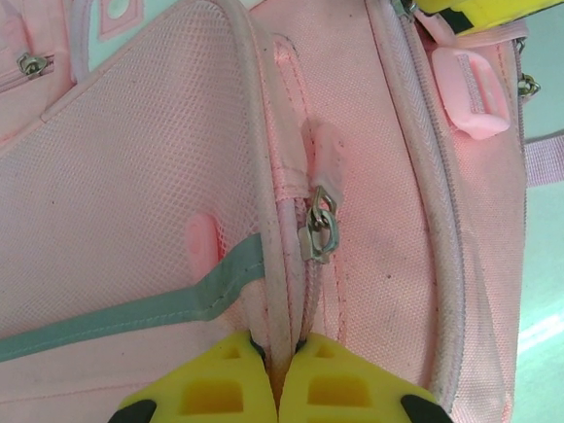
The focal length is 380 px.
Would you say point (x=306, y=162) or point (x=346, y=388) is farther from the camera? point (x=306, y=162)
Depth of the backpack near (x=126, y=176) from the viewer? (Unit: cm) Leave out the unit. 12.3
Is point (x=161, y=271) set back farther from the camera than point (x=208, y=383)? Yes
